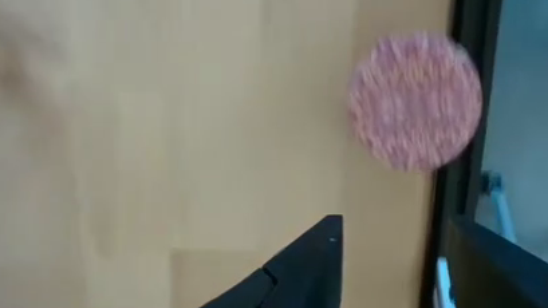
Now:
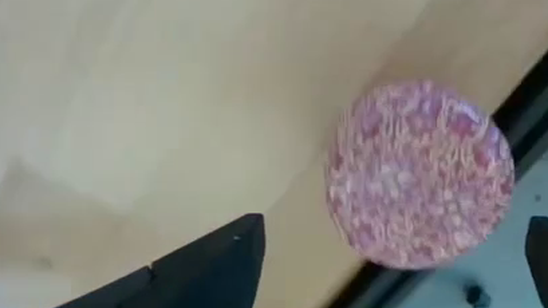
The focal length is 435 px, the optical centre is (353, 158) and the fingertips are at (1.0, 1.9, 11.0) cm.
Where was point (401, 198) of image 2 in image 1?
[406, 116]
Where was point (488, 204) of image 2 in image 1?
[463, 85]
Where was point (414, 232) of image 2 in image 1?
[430, 134]
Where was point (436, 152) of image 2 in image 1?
[407, 74]
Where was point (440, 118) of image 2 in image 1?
[395, 51]
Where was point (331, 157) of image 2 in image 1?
[349, 117]
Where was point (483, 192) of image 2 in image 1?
[453, 80]
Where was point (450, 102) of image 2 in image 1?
[396, 39]
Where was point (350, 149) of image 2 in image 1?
[356, 104]
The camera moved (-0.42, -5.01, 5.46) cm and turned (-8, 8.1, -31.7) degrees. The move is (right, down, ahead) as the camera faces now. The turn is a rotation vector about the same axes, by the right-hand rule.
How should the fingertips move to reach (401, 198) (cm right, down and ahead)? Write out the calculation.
Match in image 1: (406, 116)
Lens distortion: small
Corrected for the turn = (406, 116) rotated by (8, -8.1, 31.7) degrees = (378, 75)
Disparity in y = 75 - 198 = -123 px
Pixels from centre = 75 - 158 = -83 px
Depth = (focal length * move down - pixels from centre * move ahead) / disparity = (435 * (-5.01) - (-83) * 5.46) / (-123) = (-2179.35 - (-453.18)) / (-123) = -1726.17 / (-123) = 14.0 cm
Right of the camera = (x - centre x) * depth / focal length = (401 - 353) * 14.0 / 435 = 1.5 cm
Down from the camera = (y - centre y) * depth / focal length = (198 - 158) * 14.0 / 435 = 1.3 cm
From the fingertips = (right, down, depth) - fingertips = (1.5, 1.3, 14.0) - (1.0, 1.9, 11.0) = (0.5, -0.6, 3.0) cm
Would closing now pinch that exact spot? no
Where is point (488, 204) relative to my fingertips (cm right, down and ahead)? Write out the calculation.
Match in image 1: (463, 85)
Lens distortion: small
Corrected for the turn = (463, 85) rotated by (8, -8.1, 31.7) degrees = (442, 80)
Disparity in y = 80 - 204 = -124 px
Pixels from centre = 80 - 158 = -78 px
Depth = (focal length * move down - pixels from centre * move ahead) / disparity = (435 * (-5.01) - (-78) * 5.46) / (-124) = (-2179.35 - (-425.88)) / (-124) = -1753.47 / (-124) = 14.1 cm
Right of the camera = (x - centre x) * depth / focal length = (488 - 353) * 14.1 / 435 = 4.4 cm
Down from the camera = (y - centre y) * depth / focal length = (204 - 158) * 14.1 / 435 = 1.5 cm
From the fingertips = (right, down, depth) - fingertips = (4.4, 1.5, 14.1) - (1.0, 1.9, 11.0) = (3.4, -0.4, 3.1) cm
Would closing now pinch that exact spot? no
